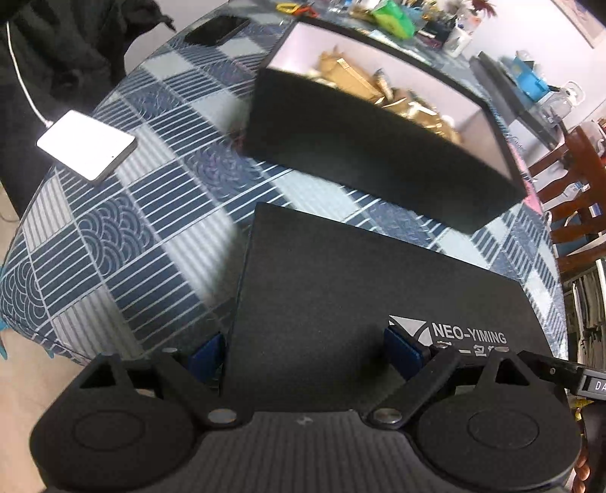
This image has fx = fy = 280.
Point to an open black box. (379, 159)
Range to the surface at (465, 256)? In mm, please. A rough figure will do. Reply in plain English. I'd estimate 336 mm.
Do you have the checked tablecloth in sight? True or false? True
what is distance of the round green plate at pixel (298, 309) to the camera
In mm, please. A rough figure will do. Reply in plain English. I can't spot any round green plate.
